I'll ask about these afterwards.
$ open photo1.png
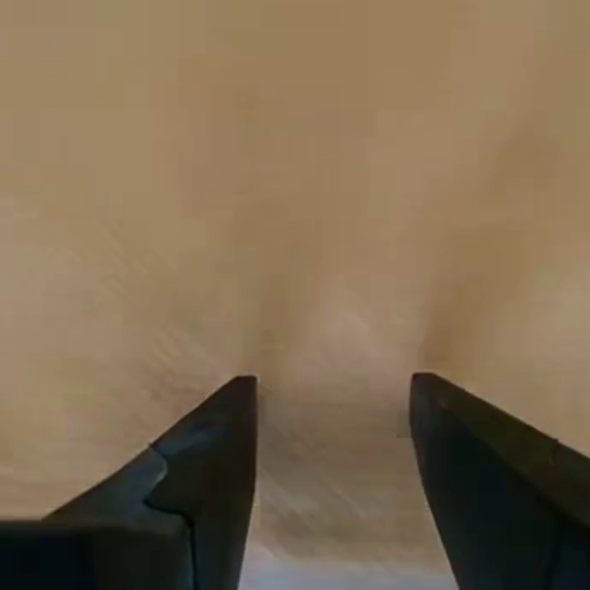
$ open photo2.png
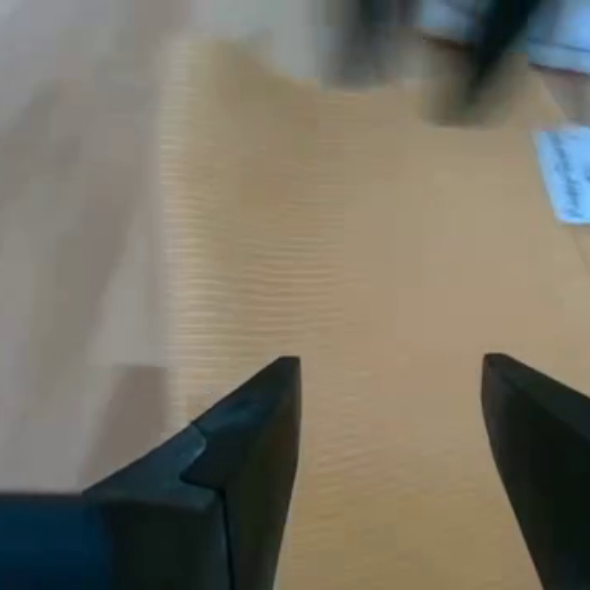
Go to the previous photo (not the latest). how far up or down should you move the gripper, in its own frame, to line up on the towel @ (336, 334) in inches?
up: 0.4 inches
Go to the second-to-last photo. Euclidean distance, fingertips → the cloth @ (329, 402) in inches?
0.3 inches
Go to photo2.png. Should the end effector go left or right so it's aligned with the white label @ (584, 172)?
right
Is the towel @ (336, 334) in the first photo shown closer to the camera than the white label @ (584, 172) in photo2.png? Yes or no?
yes
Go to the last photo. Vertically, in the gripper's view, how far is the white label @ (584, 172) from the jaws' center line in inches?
up: 0.8 inches
